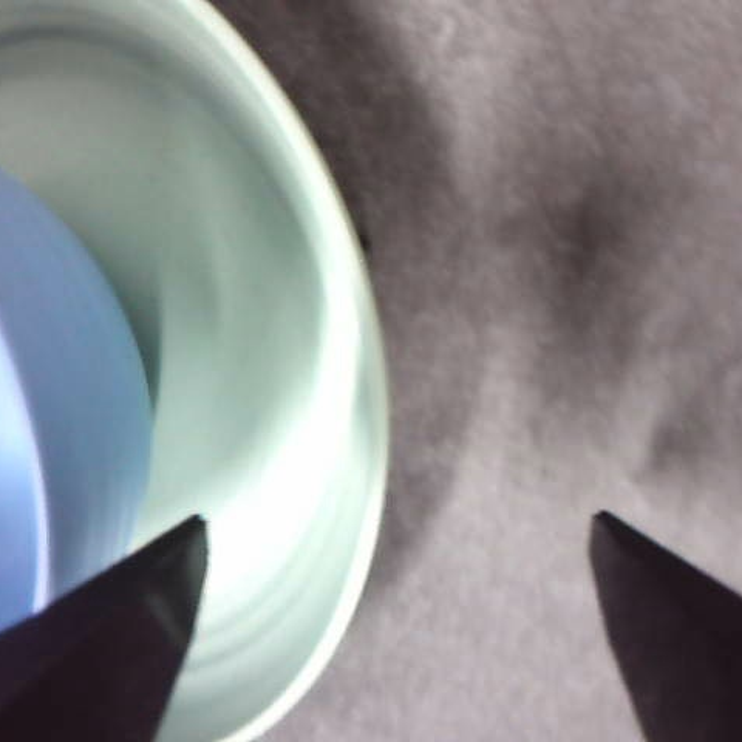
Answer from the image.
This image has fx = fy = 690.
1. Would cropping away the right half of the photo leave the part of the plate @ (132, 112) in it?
yes
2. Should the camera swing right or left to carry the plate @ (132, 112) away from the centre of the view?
right
